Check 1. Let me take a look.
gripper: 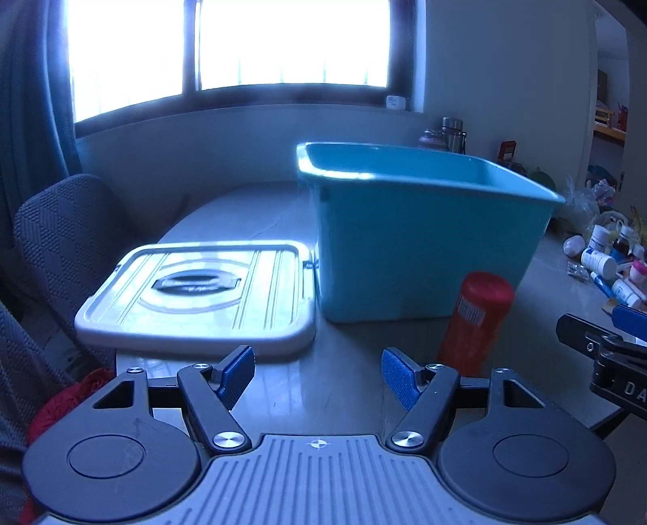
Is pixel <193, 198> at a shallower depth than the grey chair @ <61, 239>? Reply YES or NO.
NO.
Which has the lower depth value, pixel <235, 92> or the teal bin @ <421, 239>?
teal bin @ <421, 239>
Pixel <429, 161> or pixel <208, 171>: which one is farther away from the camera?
pixel <208, 171>
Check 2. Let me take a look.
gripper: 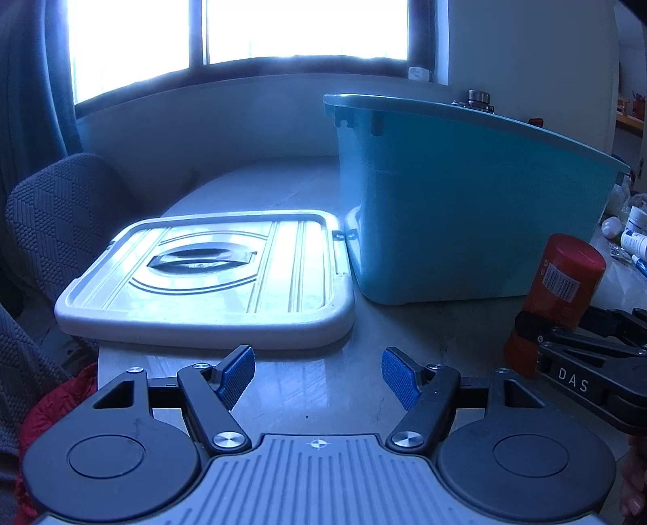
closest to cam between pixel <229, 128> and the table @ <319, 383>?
table @ <319, 383>
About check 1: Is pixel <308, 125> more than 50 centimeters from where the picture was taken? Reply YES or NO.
YES.
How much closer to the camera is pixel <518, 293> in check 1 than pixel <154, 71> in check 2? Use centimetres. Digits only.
32.2
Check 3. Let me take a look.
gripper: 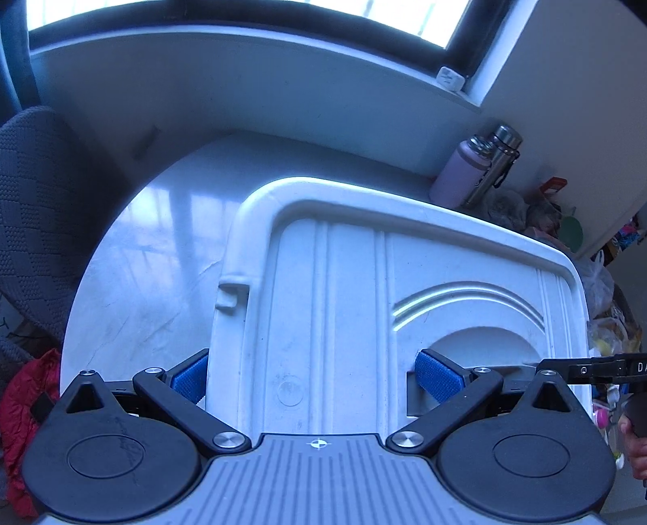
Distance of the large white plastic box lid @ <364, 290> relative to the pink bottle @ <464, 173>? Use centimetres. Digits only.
55.2
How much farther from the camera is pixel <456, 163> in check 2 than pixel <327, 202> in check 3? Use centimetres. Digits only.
4.5
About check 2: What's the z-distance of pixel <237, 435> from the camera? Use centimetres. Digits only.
6.3
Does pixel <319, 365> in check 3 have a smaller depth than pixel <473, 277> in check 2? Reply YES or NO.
YES.
